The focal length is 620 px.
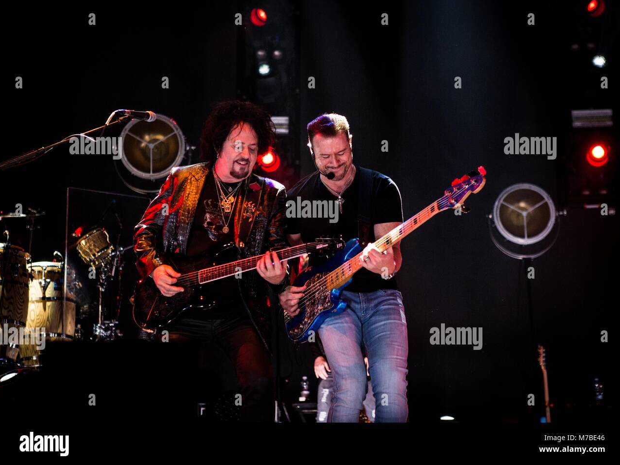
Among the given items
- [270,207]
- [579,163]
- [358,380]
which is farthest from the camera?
[579,163]

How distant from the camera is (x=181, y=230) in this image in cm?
405

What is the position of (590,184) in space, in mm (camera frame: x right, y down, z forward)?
(2487, -424, 5503)

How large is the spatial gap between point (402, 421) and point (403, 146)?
10.7 ft

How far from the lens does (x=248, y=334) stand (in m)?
3.78

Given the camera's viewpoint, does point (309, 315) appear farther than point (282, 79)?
No

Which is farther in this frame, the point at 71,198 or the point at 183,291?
the point at 71,198

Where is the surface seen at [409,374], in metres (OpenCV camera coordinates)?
(0.97, 1.39, 6.07)

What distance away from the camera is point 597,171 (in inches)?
216

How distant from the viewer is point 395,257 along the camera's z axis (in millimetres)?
3982

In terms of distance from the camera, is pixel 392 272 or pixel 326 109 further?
pixel 326 109

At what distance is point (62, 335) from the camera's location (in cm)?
566

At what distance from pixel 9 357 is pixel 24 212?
1239 mm

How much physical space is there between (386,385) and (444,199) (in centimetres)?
124

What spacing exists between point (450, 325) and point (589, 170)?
1.93m

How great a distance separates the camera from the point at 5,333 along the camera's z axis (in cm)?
520

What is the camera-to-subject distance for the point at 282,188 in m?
4.31

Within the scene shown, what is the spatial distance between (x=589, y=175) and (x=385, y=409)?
3.29 metres

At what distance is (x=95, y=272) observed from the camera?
5.85m

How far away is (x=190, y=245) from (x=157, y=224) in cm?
27

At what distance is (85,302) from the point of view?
5.91 m

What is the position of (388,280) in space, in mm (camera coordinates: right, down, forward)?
(484, 300, 3854)

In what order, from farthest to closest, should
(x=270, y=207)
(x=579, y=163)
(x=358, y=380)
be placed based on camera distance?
(x=579, y=163), (x=270, y=207), (x=358, y=380)
